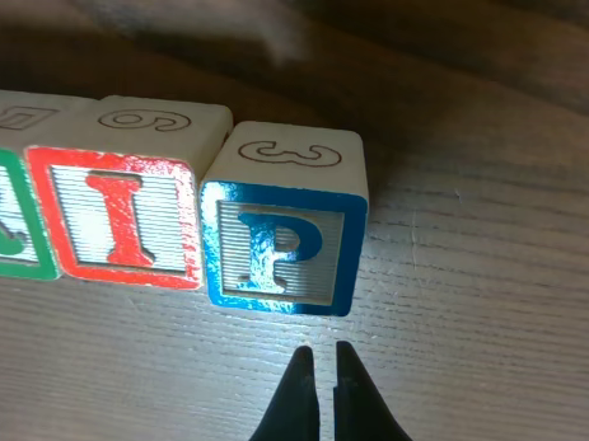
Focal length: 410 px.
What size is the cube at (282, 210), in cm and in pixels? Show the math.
Real size ≈ 3.9 cm
Edges: (273, 310), (291, 126)
Size in pixels = √((291 - 273)² + (310 - 126)²) = 185 px
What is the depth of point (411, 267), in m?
0.12
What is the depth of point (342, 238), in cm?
7.5
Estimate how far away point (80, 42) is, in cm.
8.9
